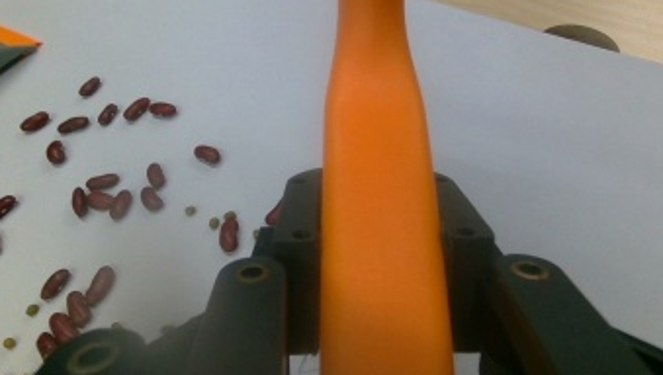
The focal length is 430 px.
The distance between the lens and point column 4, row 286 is 193 mm.
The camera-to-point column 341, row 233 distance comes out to 80 mm.
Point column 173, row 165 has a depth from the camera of 220 mm.
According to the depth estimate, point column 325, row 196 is 86 mm from the camera.
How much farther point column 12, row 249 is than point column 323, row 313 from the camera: 126 mm.
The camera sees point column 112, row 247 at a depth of 198 mm.
